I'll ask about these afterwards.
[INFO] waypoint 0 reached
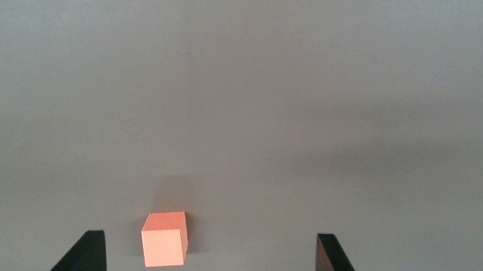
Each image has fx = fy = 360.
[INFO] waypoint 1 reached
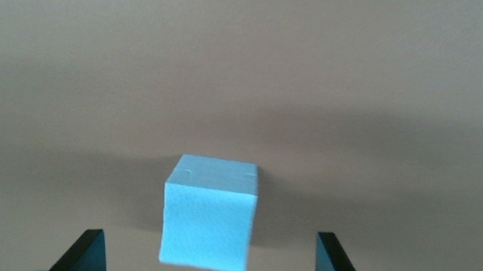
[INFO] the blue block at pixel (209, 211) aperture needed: 0.058 m
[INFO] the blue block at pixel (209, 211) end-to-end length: 0.082 m
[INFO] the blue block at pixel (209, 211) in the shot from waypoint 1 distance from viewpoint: 0.230 m
